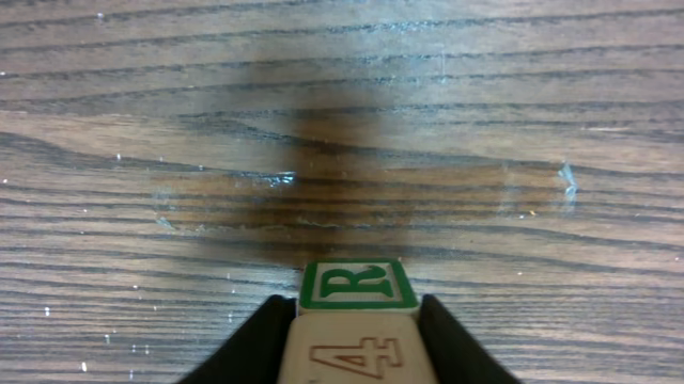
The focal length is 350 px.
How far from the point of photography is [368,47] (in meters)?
0.099

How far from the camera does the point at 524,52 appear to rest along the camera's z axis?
10.0 cm

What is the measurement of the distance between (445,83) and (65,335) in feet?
0.481

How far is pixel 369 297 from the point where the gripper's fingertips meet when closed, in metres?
0.013

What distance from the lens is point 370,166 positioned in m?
0.106

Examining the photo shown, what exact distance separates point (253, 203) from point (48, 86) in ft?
0.217

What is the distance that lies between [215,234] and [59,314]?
60mm

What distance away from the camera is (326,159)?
0.345 ft

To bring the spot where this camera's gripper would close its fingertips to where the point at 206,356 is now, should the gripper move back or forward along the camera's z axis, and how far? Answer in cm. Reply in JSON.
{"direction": "forward", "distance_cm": 2.3}

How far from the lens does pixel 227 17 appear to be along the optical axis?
0.313 ft

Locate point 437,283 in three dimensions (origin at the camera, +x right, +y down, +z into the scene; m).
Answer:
(0.031, 0.030, 0.115)

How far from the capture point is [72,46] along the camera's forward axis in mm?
96

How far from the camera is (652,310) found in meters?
0.121

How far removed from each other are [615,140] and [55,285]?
0.183m

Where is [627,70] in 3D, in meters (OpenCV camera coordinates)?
(0.085, -0.037, 0.103)

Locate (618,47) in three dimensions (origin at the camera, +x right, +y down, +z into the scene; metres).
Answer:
(0.081, -0.043, 0.101)

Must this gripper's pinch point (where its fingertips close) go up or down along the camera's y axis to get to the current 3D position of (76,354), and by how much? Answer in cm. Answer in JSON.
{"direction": "down", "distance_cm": 2.1}

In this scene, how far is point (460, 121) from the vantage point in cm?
10.4

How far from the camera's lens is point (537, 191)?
4.32 inches

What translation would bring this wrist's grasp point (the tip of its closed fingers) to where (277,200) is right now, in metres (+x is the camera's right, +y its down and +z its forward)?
(-0.020, -0.032, 0.012)

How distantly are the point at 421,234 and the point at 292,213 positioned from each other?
4.2 centimetres

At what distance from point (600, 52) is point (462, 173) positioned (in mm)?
53
